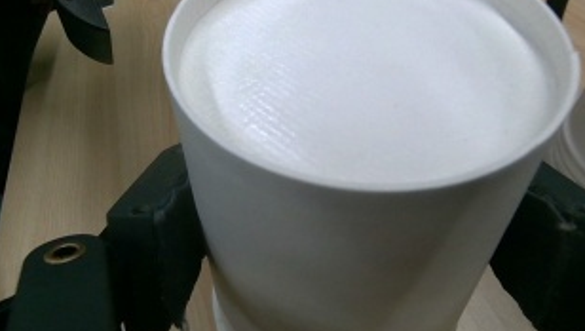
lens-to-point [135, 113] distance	0.31m
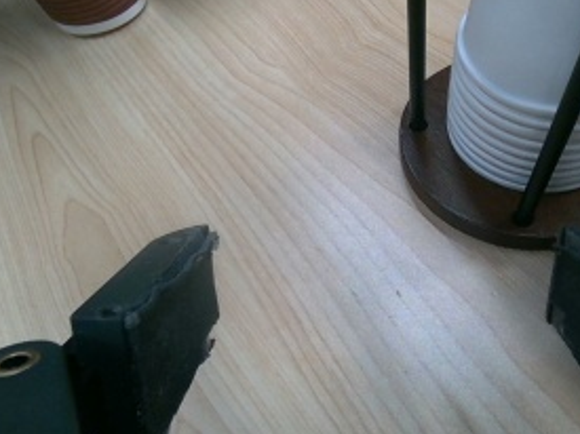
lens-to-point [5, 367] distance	0.07m
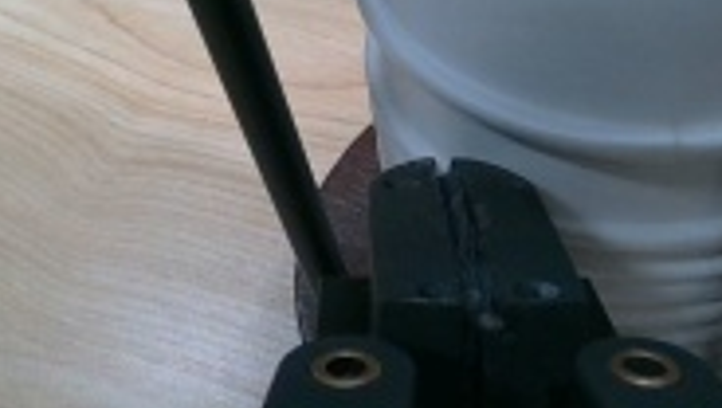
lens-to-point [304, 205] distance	0.11m
